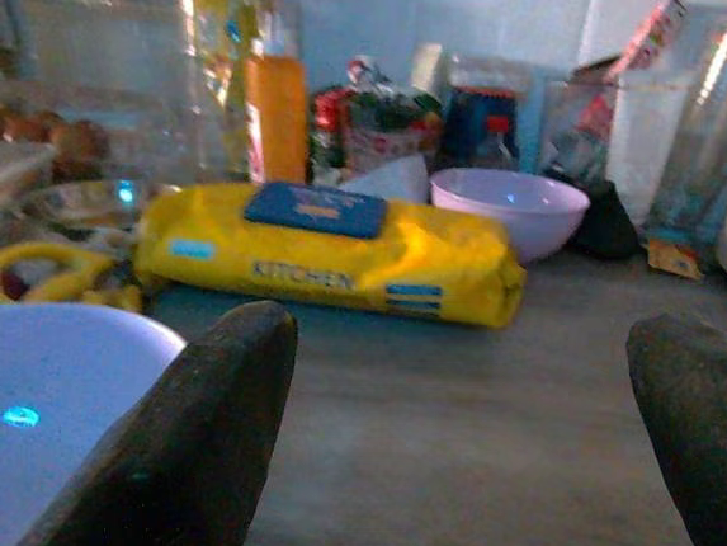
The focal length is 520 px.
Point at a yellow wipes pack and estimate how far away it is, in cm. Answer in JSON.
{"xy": [331, 253], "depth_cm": 31.5}
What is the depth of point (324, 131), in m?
0.50
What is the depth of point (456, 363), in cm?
30.6
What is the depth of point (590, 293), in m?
0.41
